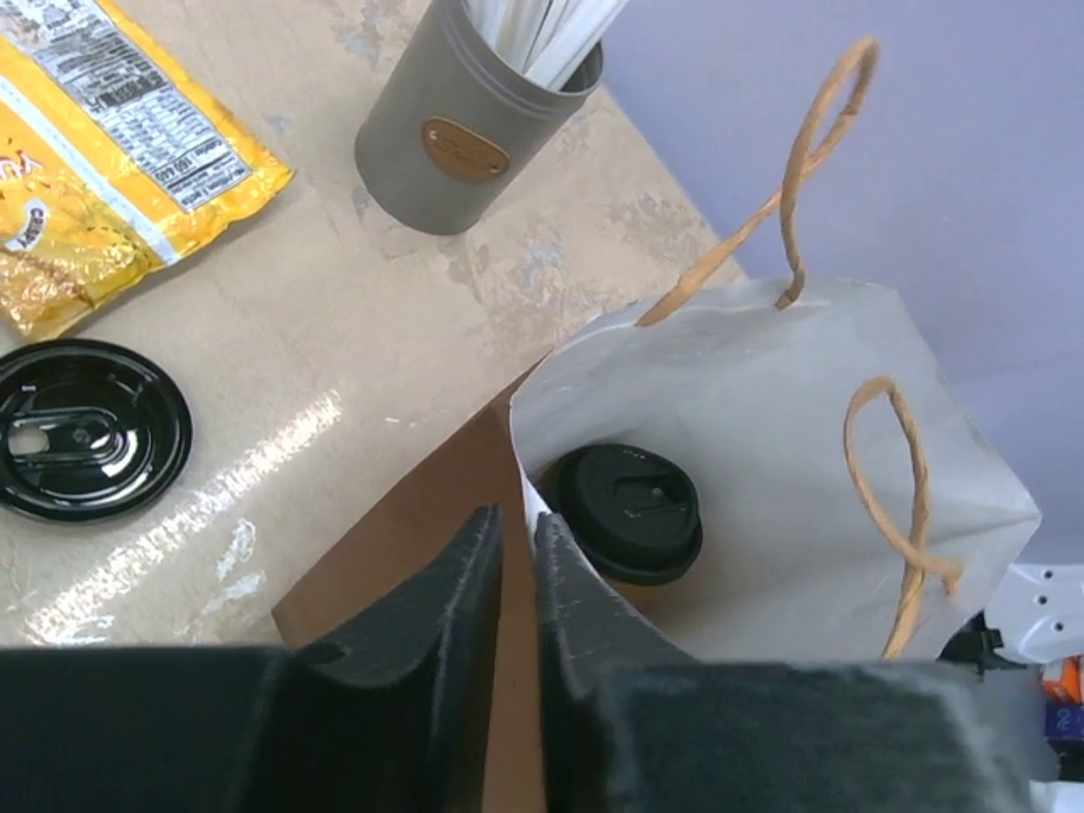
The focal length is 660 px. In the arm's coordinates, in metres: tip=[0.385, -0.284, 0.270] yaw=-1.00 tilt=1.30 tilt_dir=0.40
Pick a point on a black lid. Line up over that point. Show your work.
Black lid: at (95, 424)
Going straight down, the gripper lands at: (296, 615)
Offset right in the picture ≈ -0.101 m
Offset up in the picture ≈ 0.085 m
Picture right, in the arm's axes = (cos(yaw), sin(yaw)) = (cos(-1.00), sin(-1.00)) = (0.540, -0.841)
Picture up, in the arm's axes = (-sin(yaw), cos(yaw)) = (0.841, 0.540)
Move = offset right * picture right + offset up * picture up = -0.101 * (0.540, -0.841) + 0.085 * (0.841, 0.540) = (0.017, 0.131) m
Goal = tip + move = (0.385, -0.284) + (0.017, 0.131) = (0.402, -0.153) m
Length of the move = sqrt(0.017^2 + 0.131^2) = 0.132 m
Lined up already (within 0.02 m)? 0.132 >= 0.02, so no
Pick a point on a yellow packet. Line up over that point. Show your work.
Yellow packet: at (126, 168)
Going straight down, the gripper lands at: (296, 615)
Offset right in the picture ≈ -0.120 m
Offset up in the picture ≈ 0.222 m
Picture right, in the arm's axes = (cos(yaw), sin(yaw)) = (cos(-1.00), sin(-1.00)) = (0.540, -0.841)
Picture up, in the arm's axes = (-sin(yaw), cos(yaw)) = (0.841, 0.540)
Move = offset right * picture right + offset up * picture up = -0.120 * (0.540, -0.841) + 0.222 * (0.841, 0.540) = (0.122, 0.221) m
Goal = tip + move = (0.385, -0.284) + (0.122, 0.221) = (0.507, -0.063) m
Length of the move = sqrt(0.122^2 + 0.221^2) = 0.252 m
Lined up already (within 0.02 m)? 0.252 >= 0.02, so no
